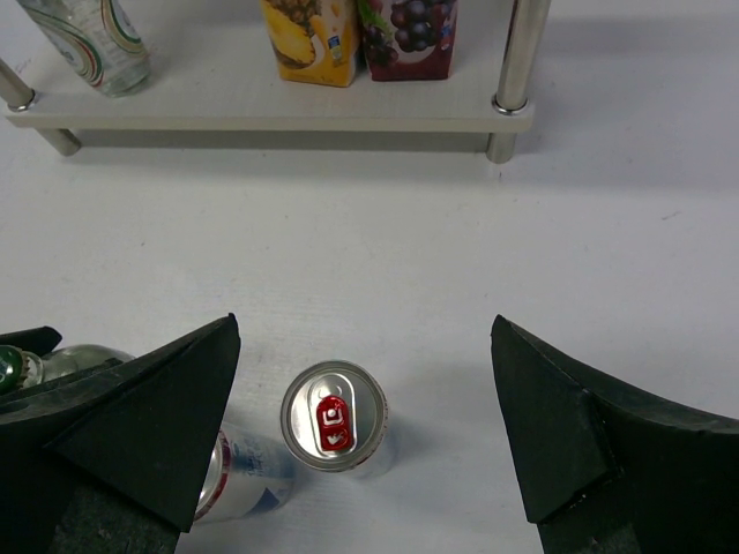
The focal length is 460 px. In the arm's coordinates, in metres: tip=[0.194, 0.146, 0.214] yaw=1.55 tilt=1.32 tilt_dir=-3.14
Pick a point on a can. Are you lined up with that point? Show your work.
Can: pixel (335, 404)
Going straight down, the gripper lands at: (406, 421)
Gap right in the image ≈ -0.026 m
Gap up in the image ≈ -0.010 m, ignoring height (the point only appears above the landing spot because of the viewpoint)
Image right, in the arm's axes = (cos(yaw), sin(yaw)) = (cos(1.55), sin(1.55)) = (0.021, 1.000)
Image up, in the arm's axes = (-sin(yaw), cos(yaw)) = (-1.000, 0.021)
Move = gap right * image right + gap up * image up = -0.026 * (0.021, 1.000) + (-0.010) * (-1.000, 0.021) = (0.009, -0.026) m
Goal = tip + move = (0.194, 0.146) + (0.009, -0.026) = (0.203, 0.120) m
Distance to move = sqrt(0.009^2 + (-0.026)^2) = 0.028 m
Lined up (within 0.02 m)? 0.028 >= 0.02, so no
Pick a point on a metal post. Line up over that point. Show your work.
Metal post: pixel (504, 100)
Going straight down, the gripper lands at: (406, 421)
Gap right in the image ≈ 0.089 m
Gap up in the image ≈ 0.241 m
Image right, in the arm's axes = (cos(yaw), sin(yaw)) = (cos(1.55), sin(1.55)) = (0.021, 1.000)
Image up, in the arm's axes = (-sin(yaw), cos(yaw)) = (-1.000, 0.021)
Move = gap right * image right + gap up * image up = 0.089 * (0.021, 1.000) + 0.241 * (-1.000, 0.021) = (-0.239, 0.094) m
Goal = tip + move = (0.194, 0.146) + (-0.239, 0.094) = (-0.045, 0.240) m
Distance to move = sqrt((-0.239)^2 + 0.094^2) = 0.257 m
Already lined up (within 0.02 m)? 0.257 >= 0.02, so no
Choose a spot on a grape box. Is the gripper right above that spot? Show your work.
Grape box: pixel (409, 34)
Going straight down, the gripper lands at: (406, 421)
Gap right in the image ≈ 0.016 m
Gap up in the image ≈ 0.274 m
Image right, in the arm's axes = (cos(yaw), sin(yaw)) = (cos(1.55), sin(1.55)) = (0.021, 1.000)
Image up, in the arm's axes = (-sin(yaw), cos(yaw)) = (-1.000, 0.021)
Move = gap right * image right + gap up * image up = 0.016 * (0.021, 1.000) + 0.274 * (-1.000, 0.021) = (-0.274, 0.022) m
Goal = tip + move = (0.194, 0.146) + (-0.274, 0.022) = (-0.080, 0.168) m
Distance to move = sqrt((-0.274)^2 + 0.022^2) = 0.275 m
Lined up (within 0.02 m)? 0.275 >= 0.02, so no
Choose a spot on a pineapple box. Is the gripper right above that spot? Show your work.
Pineapple box: pixel (314, 34)
Going straight down, the gripper lands at: (406, 421)
Gap right in the image ≈ -0.058 m
Gap up in the image ≈ 0.276 m
Image right, in the arm's axes = (cos(yaw), sin(yaw)) = (cos(1.55), sin(1.55)) = (0.021, 1.000)
Image up, in the arm's axes = (-sin(yaw), cos(yaw)) = (-1.000, 0.021)
Move = gap right * image right + gap up * image up = -0.058 * (0.021, 1.000) + 0.276 * (-1.000, 0.021) = (-0.277, -0.052) m
Goal = tip + move = (0.194, 0.146) + (-0.277, -0.052) = (-0.083, 0.094) m
Distance to move = sqrt((-0.277)^2 + (-0.052)^2) = 0.282 m
Lined up (within 0.02 m)? 0.282 >= 0.02, so no
